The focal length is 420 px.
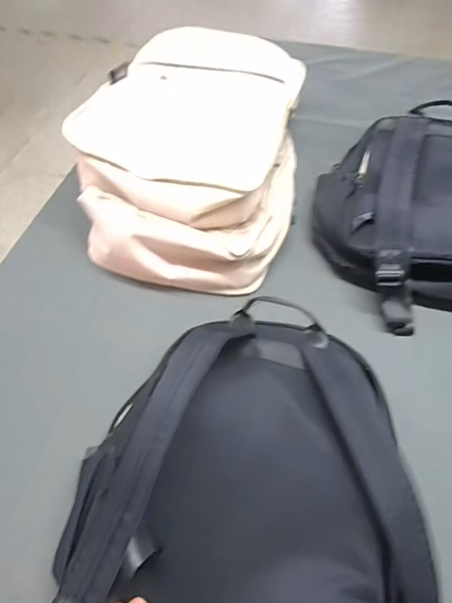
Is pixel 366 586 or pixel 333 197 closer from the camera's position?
pixel 366 586

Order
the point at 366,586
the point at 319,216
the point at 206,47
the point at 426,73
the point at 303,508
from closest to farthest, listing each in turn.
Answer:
the point at 366,586 → the point at 303,508 → the point at 319,216 → the point at 206,47 → the point at 426,73

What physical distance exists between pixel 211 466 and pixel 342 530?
13.6cm

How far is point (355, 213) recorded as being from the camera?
0.61m

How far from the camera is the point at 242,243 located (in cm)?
57.4

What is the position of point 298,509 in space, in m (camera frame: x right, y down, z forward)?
(0.070, 0.200, 0.401)

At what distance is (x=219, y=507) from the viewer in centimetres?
41.3

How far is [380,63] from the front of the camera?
0.92 m

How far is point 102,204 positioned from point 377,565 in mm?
540

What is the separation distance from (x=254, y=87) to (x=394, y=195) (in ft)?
0.95

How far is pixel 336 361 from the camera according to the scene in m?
0.49

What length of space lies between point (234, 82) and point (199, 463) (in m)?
0.60

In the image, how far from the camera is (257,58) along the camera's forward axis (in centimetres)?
72.4

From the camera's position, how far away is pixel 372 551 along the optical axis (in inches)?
14.49

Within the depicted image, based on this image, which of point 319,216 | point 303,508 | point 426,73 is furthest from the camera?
point 426,73

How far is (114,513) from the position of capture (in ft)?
1.19

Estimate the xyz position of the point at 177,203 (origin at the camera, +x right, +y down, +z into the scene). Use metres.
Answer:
(-0.064, -0.130, 0.552)

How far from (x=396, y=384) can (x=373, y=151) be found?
39.2cm

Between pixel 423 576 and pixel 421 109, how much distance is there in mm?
754

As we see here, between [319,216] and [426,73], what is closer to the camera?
[319,216]

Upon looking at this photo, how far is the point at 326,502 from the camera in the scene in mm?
397

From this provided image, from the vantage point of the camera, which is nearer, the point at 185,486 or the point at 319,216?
the point at 185,486

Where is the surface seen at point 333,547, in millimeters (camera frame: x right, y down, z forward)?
(97, 223, 378)
